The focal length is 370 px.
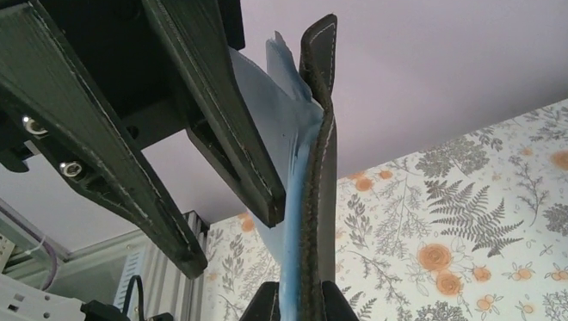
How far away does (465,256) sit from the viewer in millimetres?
445

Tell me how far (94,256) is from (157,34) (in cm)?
71.8

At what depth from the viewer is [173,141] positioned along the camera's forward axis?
616 mm

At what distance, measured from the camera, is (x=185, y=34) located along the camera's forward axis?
3.99 inches

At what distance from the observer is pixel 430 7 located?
20.36 inches

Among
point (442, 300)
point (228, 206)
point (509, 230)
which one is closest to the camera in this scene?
point (442, 300)

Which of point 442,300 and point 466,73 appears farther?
point 466,73

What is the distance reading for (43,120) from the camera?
0.088 meters

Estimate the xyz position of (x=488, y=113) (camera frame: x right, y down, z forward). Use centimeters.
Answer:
(35.5, -8.2, 62.9)

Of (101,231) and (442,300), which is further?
(101,231)

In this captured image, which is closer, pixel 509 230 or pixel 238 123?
pixel 238 123

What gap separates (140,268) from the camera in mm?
641

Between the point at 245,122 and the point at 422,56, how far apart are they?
1.753 feet

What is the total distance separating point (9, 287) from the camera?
34.8cm

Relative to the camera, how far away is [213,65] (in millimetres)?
100

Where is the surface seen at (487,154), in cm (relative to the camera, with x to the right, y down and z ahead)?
(31.3, -0.9, 55.5)

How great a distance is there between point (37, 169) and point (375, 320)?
0.581m

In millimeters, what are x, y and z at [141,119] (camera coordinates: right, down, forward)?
(-55, -16, 144)

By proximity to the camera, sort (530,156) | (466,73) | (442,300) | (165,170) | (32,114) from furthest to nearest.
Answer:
(165,170), (466,73), (530,156), (442,300), (32,114)

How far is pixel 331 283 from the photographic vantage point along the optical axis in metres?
0.088

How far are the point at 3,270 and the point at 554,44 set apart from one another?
1.112 metres

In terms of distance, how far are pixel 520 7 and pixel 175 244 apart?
625mm
